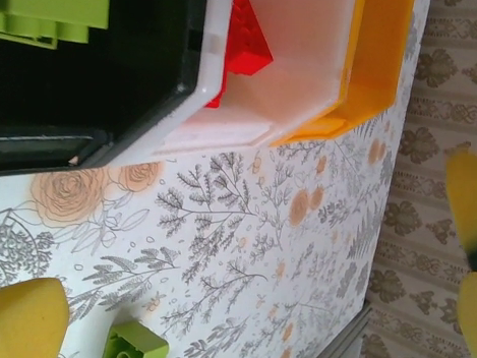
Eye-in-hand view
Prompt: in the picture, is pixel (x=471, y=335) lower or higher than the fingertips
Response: lower

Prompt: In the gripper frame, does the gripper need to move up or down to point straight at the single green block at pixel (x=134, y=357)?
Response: down

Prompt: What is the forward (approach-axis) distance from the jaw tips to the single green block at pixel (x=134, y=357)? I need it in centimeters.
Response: approx. 8.2 centimeters

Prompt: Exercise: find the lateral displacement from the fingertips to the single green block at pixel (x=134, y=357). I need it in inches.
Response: left: 2.8 inches

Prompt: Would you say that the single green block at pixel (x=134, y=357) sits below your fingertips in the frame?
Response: yes

